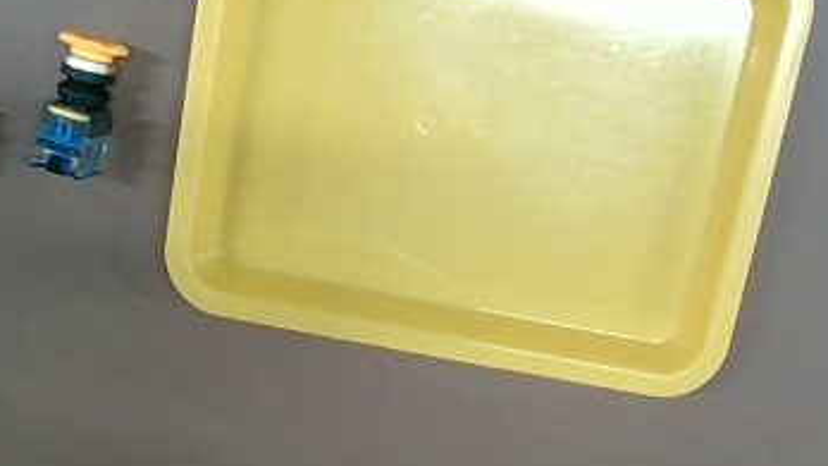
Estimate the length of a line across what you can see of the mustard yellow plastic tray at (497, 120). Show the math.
Actual size ≈ 33.1 cm
Opposite edges: (189, 69), (772, 181)
Size in the image = sqrt((772 - 189)^2 + (181 - 69)^2) = 594 px
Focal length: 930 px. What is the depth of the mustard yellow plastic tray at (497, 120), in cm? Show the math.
Depth = focal length * actual size / size in the image = 930 * 33.1 / 594 = 51.8 cm
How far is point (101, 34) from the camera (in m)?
0.539
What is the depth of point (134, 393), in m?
0.579
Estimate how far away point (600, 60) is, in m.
0.533
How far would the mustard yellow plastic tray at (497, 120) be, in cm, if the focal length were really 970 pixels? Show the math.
Depth = focal length * actual size / size in the image = 970 * 33.1 / 594 = 54.1 cm
